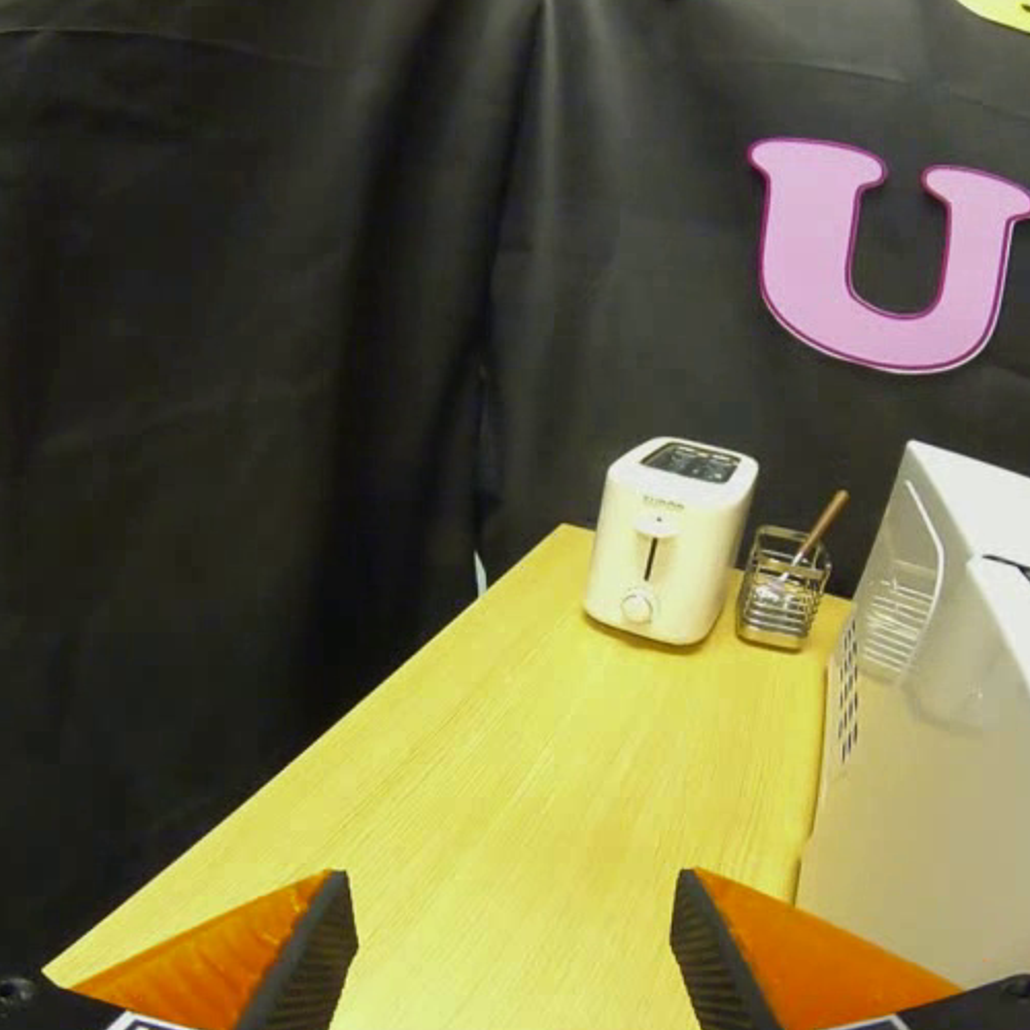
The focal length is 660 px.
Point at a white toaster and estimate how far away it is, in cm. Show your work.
Pixel: (668, 538)
Edge pixels: (598, 523), (734, 557)
Span in the image = sqrt((734 - 598)^2 + (557 - 523)^2) = 140 px
True span: about 12.3 cm
Depth = focal length * true span / span in the image = 660 * 12.3 / 140 = 58.0 cm
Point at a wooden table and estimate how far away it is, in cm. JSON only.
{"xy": [544, 812], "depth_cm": 39.8}
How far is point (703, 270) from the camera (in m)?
0.65
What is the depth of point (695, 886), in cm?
12.6
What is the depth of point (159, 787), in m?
0.49
